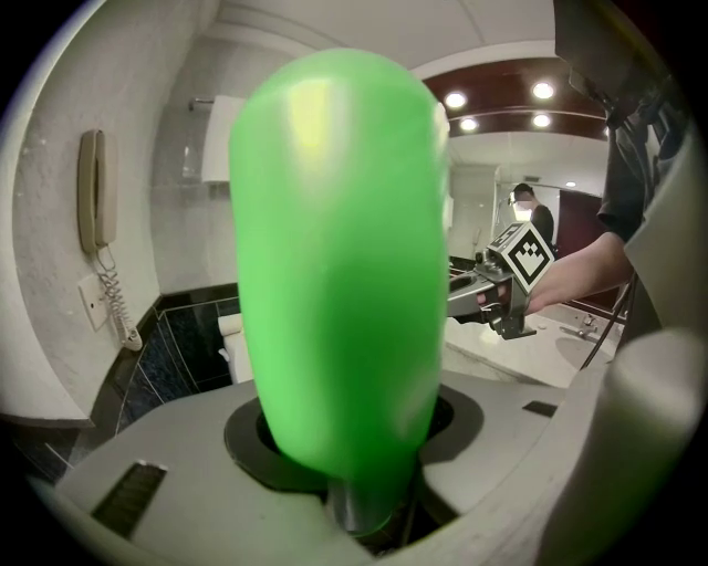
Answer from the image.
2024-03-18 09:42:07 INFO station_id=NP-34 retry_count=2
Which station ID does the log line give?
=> NP-34
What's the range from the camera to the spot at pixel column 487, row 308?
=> Approximately 7 inches.
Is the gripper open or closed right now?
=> The gripper looks open, with its two soft fingers apart.
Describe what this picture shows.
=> A fisheye view of a bathroom with pale walls, a mirror and a sink, with a large green gripper finger in front and a person's hand holding another gripper device on the right.
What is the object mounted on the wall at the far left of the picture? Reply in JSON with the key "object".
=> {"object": "telephone"}
